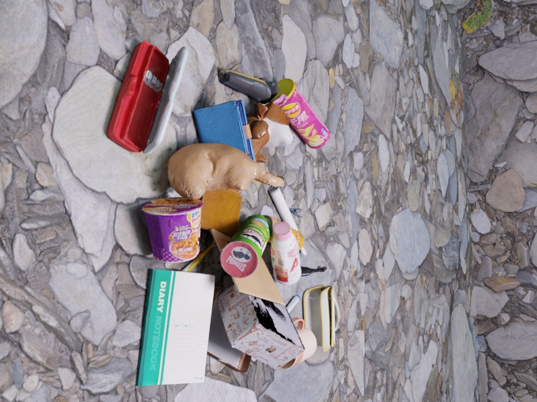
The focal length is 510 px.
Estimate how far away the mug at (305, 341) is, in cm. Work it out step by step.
Endpoints: (298, 317), (287, 368)
Actual size: about 12.6 cm
Size in the image = sqrt((298 - 287)^2 + (368 - 317)^2) = 52 px
Depth = focal length * actual size / size in the image = 510 * 12.6 / 52 = 123.6 cm
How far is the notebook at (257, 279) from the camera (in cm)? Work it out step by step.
Endpoints: (210, 229), (285, 304)
Actual size: about 22.2 cm
Size in the image = sqrt((285 - 210)^2 + (304 - 229)^2) = 106 px
Depth = focal length * actual size / size in the image = 510 * 22.2 / 106 = 106.8 cm
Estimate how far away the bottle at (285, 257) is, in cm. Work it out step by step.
Endpoints: (281, 221), (288, 285)
Actual size: about 14.7 cm
Size in the image = sqrt((288 - 281)^2 + (285 - 221)^2) = 64 px
Depth = focal length * actual size / size in the image = 510 * 14.7 / 64 = 117.1 cm
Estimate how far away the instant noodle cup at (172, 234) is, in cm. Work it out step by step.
Endpoints: (172, 197), (172, 262)
Actual size: about 11.8 cm
Size in the image = 262 - 197 = 65 px
Depth = focal length * actual size / size in the image = 510 * 11.8 / 65 = 92.6 cm
